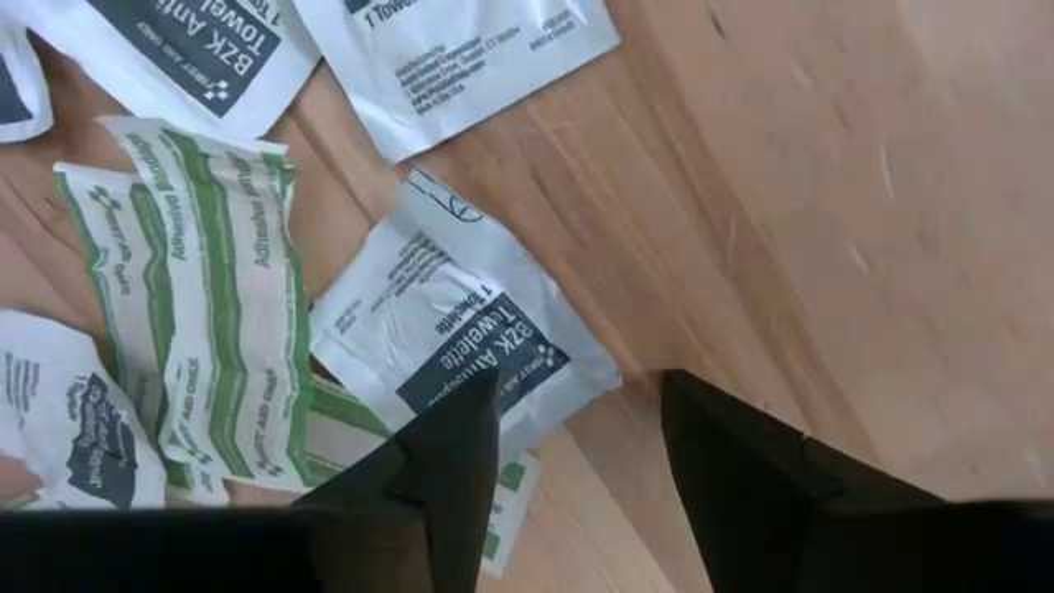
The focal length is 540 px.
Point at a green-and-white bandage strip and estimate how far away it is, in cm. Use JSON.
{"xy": [218, 182], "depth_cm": 10.4}
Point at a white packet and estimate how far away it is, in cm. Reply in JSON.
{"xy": [437, 60], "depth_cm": 9.0}
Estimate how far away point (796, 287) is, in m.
0.090
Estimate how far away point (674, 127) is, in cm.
8.7
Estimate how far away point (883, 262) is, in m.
0.086
